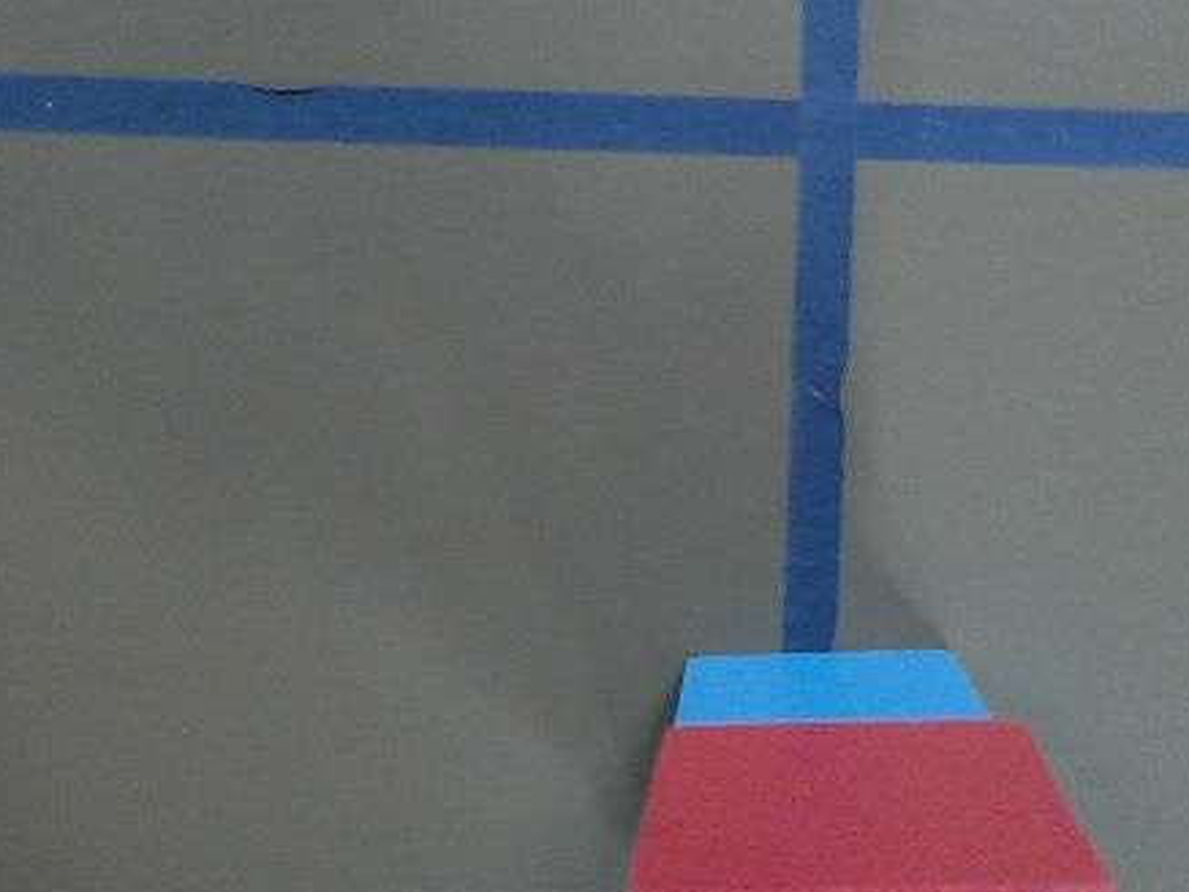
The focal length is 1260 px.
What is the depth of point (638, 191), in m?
0.23
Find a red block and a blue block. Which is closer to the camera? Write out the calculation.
Red block: at (839, 879), depth ~ 13.5 cm
Blue block: at (779, 686), depth ~ 21.4 cm
Depths: 13.5 < 21.4
Closer: red block
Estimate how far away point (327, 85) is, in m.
0.22
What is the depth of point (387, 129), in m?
0.22
